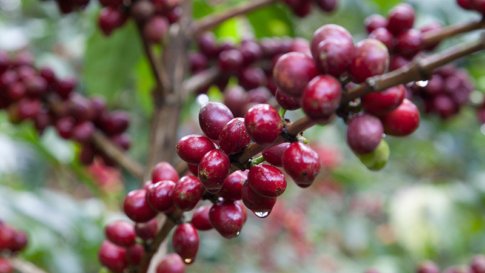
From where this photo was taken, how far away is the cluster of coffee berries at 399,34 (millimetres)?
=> Estimated at 297 mm.
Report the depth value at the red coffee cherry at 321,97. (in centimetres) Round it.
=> Roughly 18 cm from the viewpoint.
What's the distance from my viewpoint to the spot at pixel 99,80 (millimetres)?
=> Depth: 423 mm.
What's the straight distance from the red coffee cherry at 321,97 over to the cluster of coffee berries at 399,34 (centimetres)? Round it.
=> That's roughly 13 cm.
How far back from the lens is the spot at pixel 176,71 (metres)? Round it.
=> Close to 0.34 m.
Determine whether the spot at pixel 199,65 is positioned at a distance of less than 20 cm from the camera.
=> No.
